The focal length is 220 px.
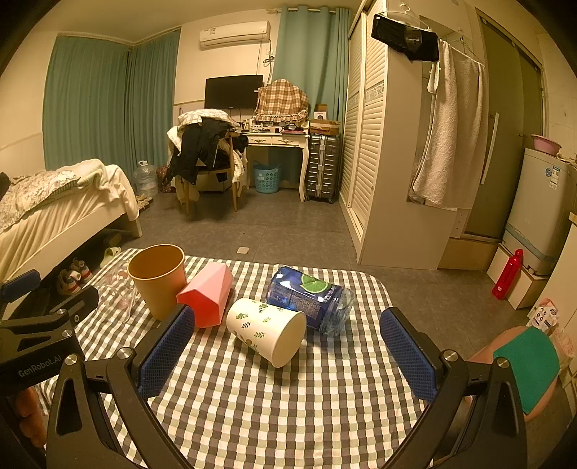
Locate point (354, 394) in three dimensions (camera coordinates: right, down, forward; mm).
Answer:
(76, 175, 204)

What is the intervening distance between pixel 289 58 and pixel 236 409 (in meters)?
2.895

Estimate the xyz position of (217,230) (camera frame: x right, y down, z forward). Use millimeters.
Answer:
(-543, -87, 1641)

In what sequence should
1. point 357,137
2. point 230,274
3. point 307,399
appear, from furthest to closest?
1. point 357,137
2. point 230,274
3. point 307,399

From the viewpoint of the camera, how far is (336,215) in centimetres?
203.7

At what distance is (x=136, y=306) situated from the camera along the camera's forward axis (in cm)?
29.1

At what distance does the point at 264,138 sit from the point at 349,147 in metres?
0.851

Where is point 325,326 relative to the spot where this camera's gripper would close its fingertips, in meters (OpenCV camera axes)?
(0.045, 0.067, 0.128)

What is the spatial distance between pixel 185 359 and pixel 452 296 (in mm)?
1426

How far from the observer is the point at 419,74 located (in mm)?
747

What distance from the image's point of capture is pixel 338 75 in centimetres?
195.4

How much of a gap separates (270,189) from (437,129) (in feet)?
6.225

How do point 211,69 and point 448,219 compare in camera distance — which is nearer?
point 448,219

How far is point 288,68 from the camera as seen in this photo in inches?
78.43

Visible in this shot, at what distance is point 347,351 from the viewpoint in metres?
0.260

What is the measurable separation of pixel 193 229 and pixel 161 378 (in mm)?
1729

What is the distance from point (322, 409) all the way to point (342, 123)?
8.631 ft

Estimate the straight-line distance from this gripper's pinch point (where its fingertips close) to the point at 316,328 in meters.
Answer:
0.155

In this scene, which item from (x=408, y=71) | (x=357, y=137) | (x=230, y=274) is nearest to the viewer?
(x=230, y=274)

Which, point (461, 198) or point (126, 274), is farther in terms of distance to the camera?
point (461, 198)

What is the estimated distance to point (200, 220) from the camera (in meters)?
1.791

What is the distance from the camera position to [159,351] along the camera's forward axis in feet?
0.228

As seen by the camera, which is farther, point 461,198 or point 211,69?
point 211,69

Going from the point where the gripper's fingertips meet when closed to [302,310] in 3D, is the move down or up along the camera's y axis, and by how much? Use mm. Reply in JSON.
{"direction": "down", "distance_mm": 50}

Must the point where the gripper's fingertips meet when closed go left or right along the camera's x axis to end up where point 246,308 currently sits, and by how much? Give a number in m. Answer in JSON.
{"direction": "left", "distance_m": 0.050}

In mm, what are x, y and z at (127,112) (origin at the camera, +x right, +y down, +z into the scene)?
(-2465, -1987, 2306)

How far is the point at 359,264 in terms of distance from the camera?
1348 mm
